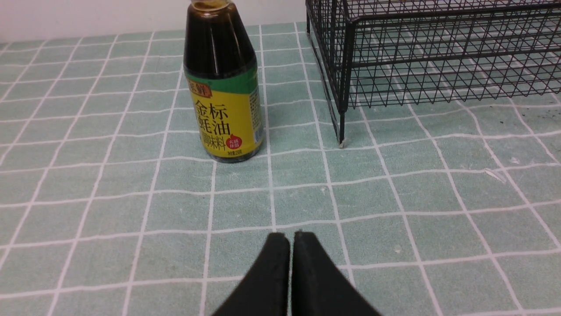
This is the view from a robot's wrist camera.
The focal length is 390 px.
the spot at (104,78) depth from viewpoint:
17.7 inches
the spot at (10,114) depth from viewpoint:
15.7 inches
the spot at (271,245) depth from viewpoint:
4.1 inches
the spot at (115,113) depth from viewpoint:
15.6 inches
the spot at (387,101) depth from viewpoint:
15.8 inches
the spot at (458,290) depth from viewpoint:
9.9 inches
